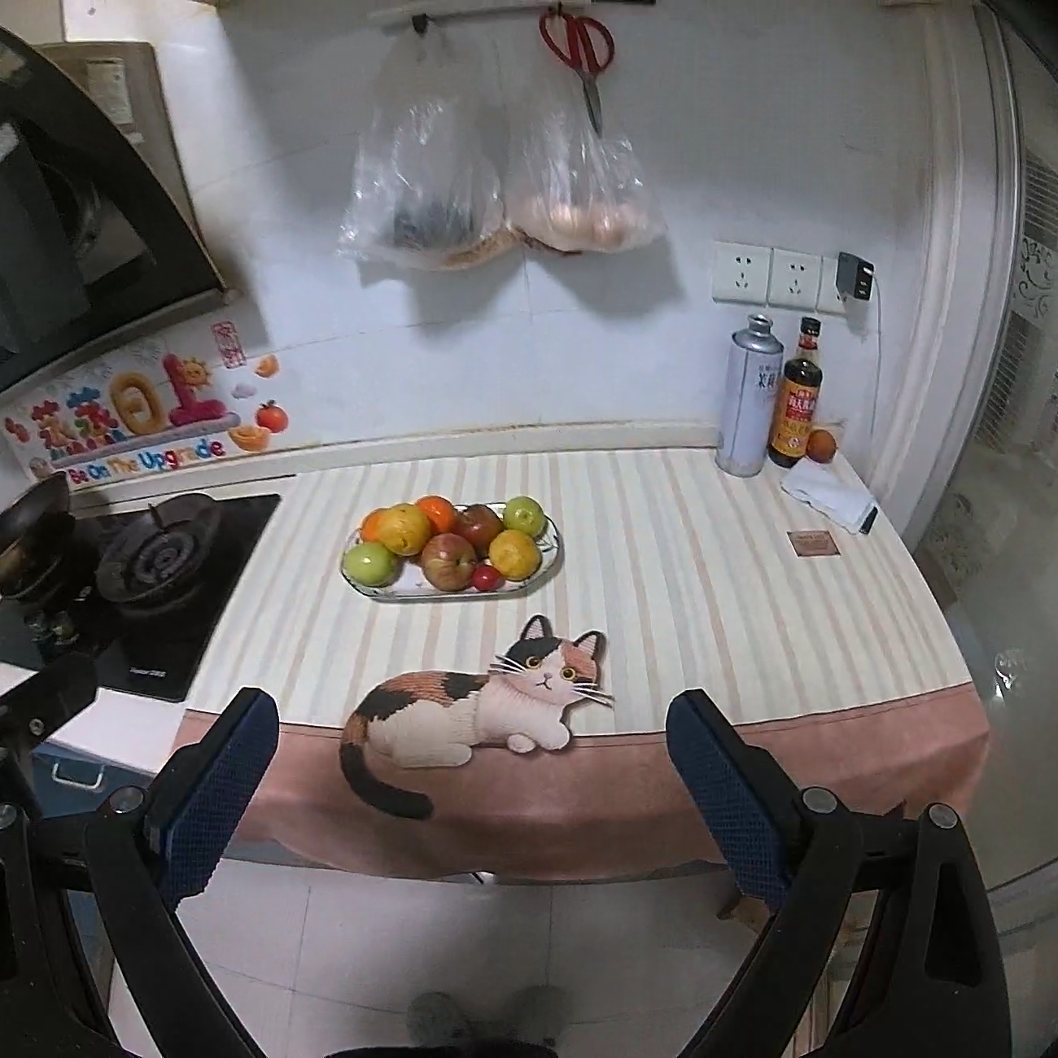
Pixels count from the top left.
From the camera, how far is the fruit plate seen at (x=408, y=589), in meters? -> 0.613
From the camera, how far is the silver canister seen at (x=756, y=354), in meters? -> 0.556
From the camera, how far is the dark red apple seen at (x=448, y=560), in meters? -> 0.563
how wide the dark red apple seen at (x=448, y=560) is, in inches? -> 2.4
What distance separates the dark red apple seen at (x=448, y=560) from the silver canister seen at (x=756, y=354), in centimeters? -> 48.9
